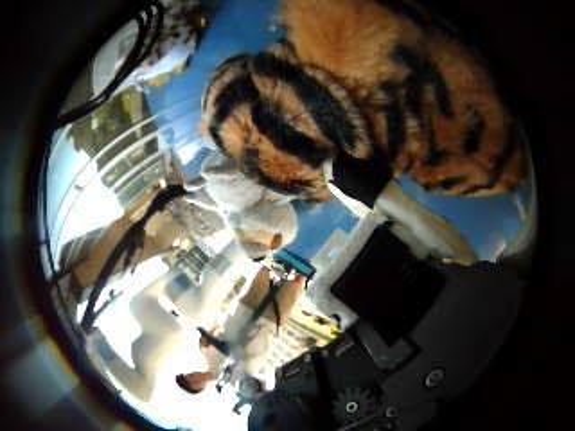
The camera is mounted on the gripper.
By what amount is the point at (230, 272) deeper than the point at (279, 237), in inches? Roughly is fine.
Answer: 7
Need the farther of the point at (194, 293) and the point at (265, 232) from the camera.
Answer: point at (194, 293)
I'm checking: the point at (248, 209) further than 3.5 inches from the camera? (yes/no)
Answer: Yes
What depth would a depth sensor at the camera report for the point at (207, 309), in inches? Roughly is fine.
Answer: 10
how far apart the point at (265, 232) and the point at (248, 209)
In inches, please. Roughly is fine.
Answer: 1
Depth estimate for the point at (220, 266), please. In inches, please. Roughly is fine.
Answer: 12
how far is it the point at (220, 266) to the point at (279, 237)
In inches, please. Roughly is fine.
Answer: 10
